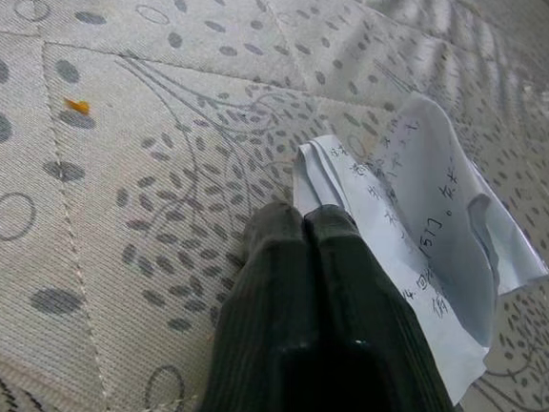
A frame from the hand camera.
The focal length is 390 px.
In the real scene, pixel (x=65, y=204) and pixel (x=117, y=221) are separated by 1.3 cm, point to point.
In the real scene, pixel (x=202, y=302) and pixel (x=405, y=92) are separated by 19.0 cm, point to point.
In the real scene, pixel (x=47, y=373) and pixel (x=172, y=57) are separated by 10.6 cm, point to point.
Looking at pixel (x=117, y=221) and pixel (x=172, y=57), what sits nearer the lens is pixel (x=117, y=221).
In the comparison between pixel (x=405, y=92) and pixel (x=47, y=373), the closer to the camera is pixel (x=47, y=373).
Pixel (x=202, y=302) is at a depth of 9.7 cm.
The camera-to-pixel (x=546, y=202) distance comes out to 27.4 cm.
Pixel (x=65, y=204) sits 9.1 cm from the camera.
